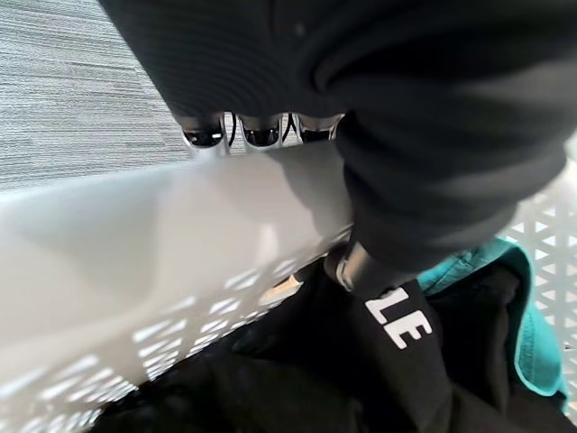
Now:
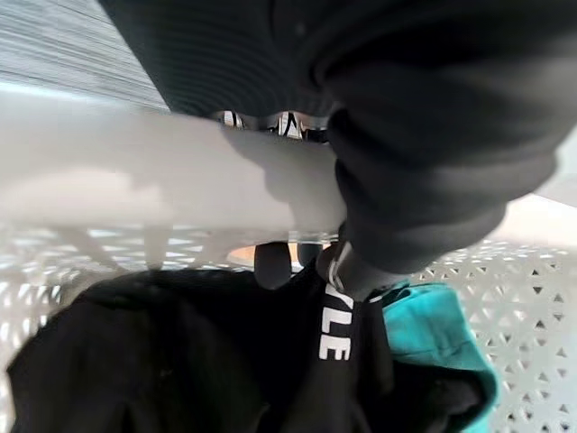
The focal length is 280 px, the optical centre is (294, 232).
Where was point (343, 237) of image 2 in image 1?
on the gripper
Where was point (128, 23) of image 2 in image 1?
on the gripper
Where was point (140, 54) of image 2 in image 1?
on the gripper
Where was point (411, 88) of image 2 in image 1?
on the gripper
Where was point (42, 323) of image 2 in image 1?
out of view
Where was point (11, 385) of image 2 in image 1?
out of view
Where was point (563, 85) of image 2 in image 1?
on the gripper
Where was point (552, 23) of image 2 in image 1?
on the gripper
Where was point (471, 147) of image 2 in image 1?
on the gripper
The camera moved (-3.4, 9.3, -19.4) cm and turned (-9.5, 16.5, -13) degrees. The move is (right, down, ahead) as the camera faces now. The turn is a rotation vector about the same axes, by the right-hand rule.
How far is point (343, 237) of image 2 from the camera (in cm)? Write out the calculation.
Match in image 1: it moves with the camera, so can't triangulate
Depth by eye ≈ 8.7 cm
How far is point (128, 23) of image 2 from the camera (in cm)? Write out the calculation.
Match in image 1: it moves with the camera, so can't triangulate
Depth by eye ≈ 5.1 cm
